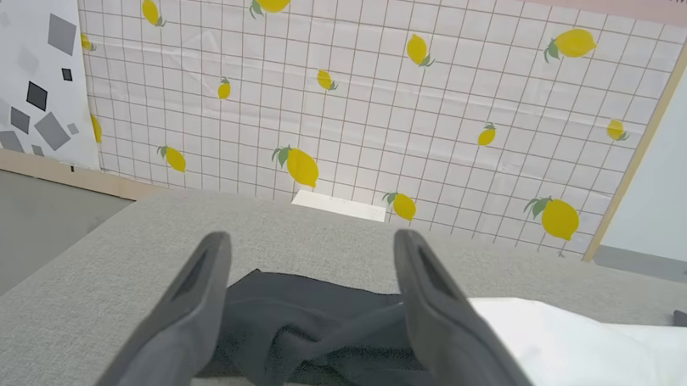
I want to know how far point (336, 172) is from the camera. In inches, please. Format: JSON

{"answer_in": 38.7}

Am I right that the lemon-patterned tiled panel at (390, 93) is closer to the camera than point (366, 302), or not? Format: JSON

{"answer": false}

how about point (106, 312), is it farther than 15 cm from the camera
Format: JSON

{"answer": true}

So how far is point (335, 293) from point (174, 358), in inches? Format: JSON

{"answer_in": 10.1}

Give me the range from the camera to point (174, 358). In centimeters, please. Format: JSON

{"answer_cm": 7.1}

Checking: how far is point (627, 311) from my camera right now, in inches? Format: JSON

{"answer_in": 15.0}

